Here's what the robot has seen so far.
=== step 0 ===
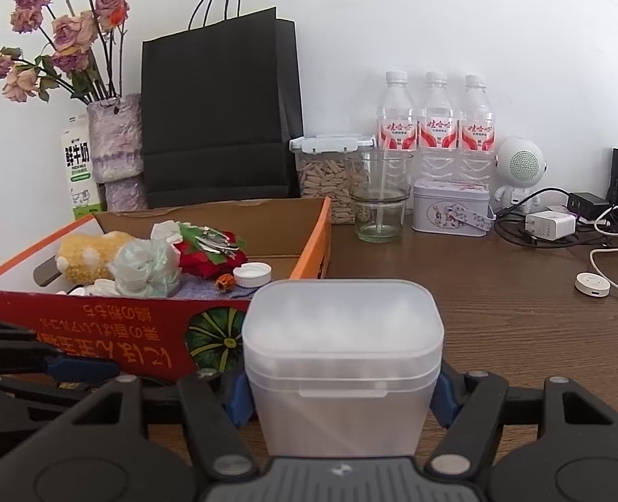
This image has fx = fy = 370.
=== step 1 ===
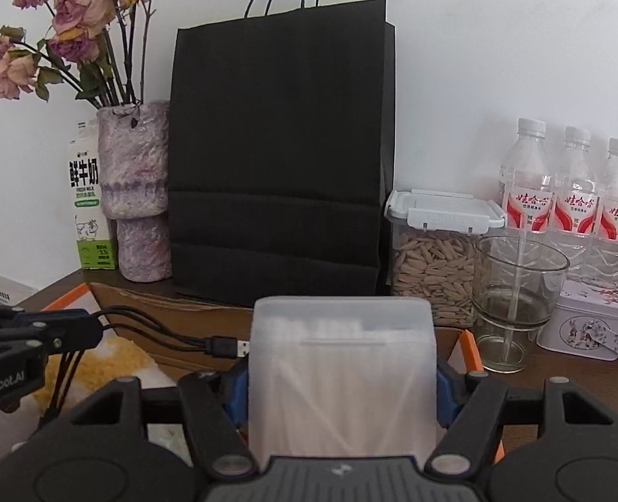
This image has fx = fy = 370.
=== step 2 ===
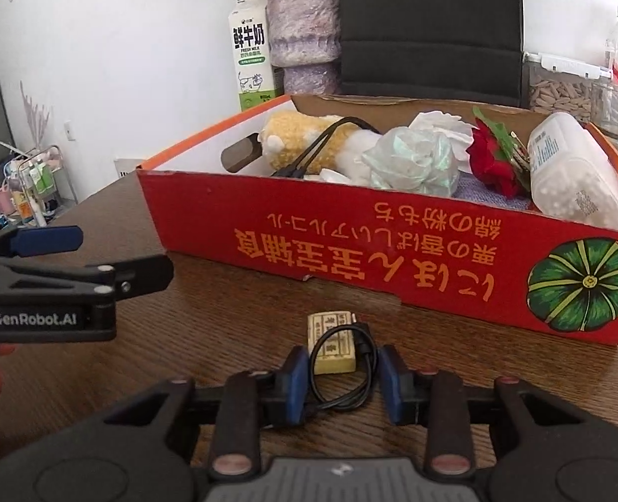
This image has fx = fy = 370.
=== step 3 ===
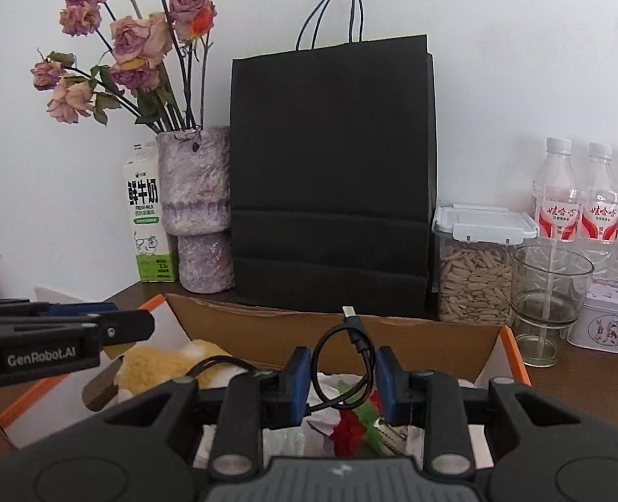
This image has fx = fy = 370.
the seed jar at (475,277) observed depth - 38 centimetres
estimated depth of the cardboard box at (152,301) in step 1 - 29 centimetres
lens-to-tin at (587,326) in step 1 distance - 29 centimetres
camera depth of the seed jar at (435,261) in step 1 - 35 centimetres
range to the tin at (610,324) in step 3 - 30 centimetres
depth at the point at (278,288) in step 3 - 48 centimetres
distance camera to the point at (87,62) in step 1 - 35 centimetres
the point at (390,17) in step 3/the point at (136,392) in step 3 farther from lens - the point at (390,17) in step 3
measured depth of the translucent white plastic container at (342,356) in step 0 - 9 centimetres
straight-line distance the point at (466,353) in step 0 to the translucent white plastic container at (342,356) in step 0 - 19 centimetres
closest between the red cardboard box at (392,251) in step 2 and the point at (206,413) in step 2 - the point at (206,413) in step 2
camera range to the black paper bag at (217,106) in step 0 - 52 centimetres
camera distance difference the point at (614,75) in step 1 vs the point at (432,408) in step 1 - 21 centimetres
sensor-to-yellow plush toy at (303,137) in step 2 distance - 29 centimetres
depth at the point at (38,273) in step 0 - 34 centimetres
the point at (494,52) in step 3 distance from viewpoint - 39 centimetres
